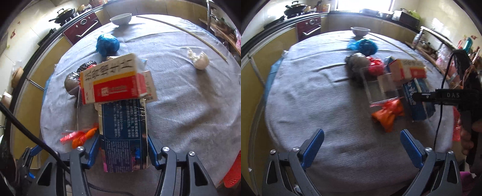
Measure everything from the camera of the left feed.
Query: How far back from the lens is the dark blue carton at (124, 132)? Tell me briefly.
Result: That's 0.096m.
Query: depth from camera for the surface at (135, 44)
Tell me briefly.
Result: Estimated at 0.237m.
Query: does the surface at (175, 54) sit closer to the lens than the surface at (112, 127) does
(yes/no)
Result: No
Query: Relative to the camera, is the surface at (123, 28) nearer than the surface at (177, 57)? (yes/no)
Result: No
Query: So how far is the dark blue carton at (124, 132) from the surface at (112, 127)? Tell me briefly.
Result: Estimated: 0.014m.
Query: which one is more distant the surface at (179, 121) or the surface at (109, 162)
Tell me briefly.
Result: The surface at (179, 121) sits farther back.
